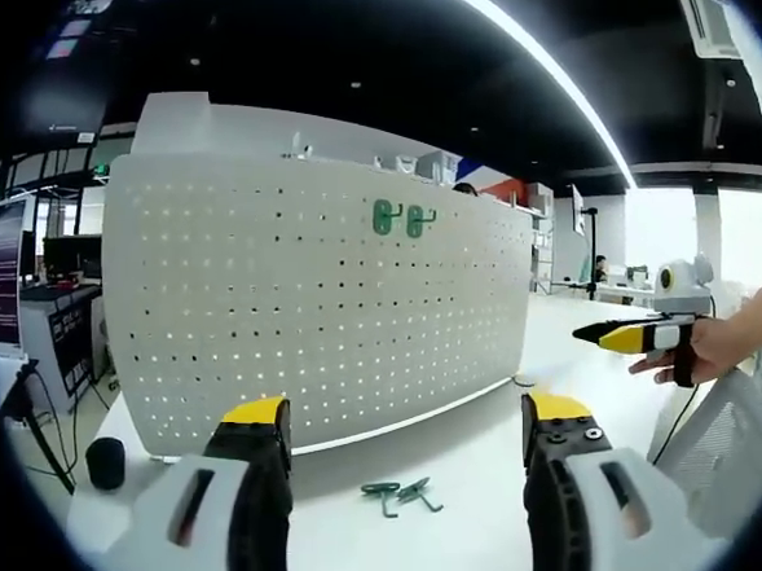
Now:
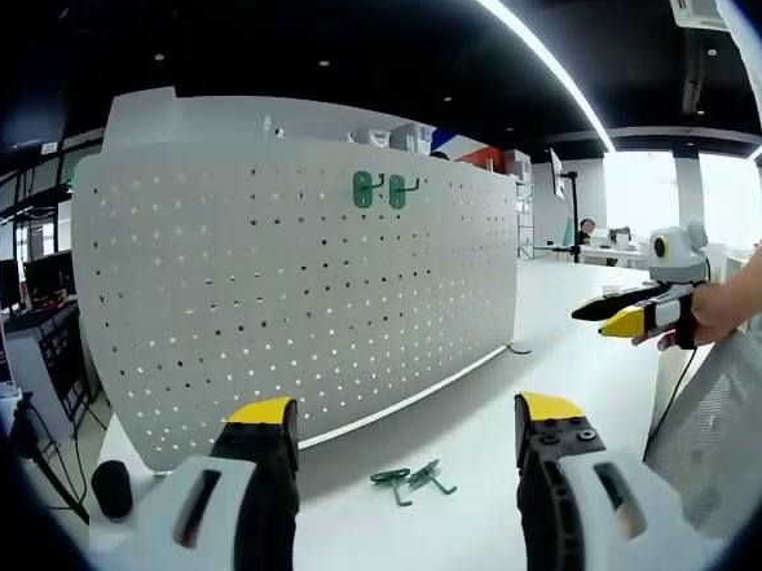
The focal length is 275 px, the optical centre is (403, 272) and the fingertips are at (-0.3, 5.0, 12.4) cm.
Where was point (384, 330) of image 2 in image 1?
[392, 351]
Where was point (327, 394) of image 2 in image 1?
[331, 405]
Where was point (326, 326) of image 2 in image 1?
[337, 342]
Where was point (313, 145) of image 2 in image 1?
[338, 171]
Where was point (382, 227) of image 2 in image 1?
[398, 254]
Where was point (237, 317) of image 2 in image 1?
[253, 323]
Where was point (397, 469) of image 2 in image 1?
[387, 483]
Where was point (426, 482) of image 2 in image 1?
[415, 498]
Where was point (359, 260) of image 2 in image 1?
[373, 283]
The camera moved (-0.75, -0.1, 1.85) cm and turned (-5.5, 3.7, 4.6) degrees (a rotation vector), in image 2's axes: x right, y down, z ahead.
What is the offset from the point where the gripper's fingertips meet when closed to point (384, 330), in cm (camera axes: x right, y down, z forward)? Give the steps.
Match in image 1: (392, 351)
Lens distortion: small
Without the rotation = (392, 351) rotated by (5.5, -3.7, -4.6) degrees = (380, 325)
Disparity in y = 325 - 330 = -5 px, too small to triangulate
Depth by eye ≈ 35.3 cm
Right of the camera ≈ -2.5 cm
Down from the camera ≈ 7.7 cm
From the fingertips = (right, down, depth) - fingertips = (-2.5, 7.7, 35.3) - (-0.3, 5.0, 12.4) = (-2.2, 2.7, 22.9) cm
Between the fingers? no
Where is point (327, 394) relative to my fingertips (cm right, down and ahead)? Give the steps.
Match in image 1: (331, 405)
Lens distortion: too large to triangulate
Depth by eye ≈ 30.8 cm
Right of the camera ≈ -9.4 cm
Down from the camera ≈ 15.2 cm
From the fingertips = (right, down, depth) - fingertips = (-9.4, 15.2, 30.8) - (-0.3, 5.0, 12.4) = (-9.1, 10.2, 18.4) cm
Between the fingers? no
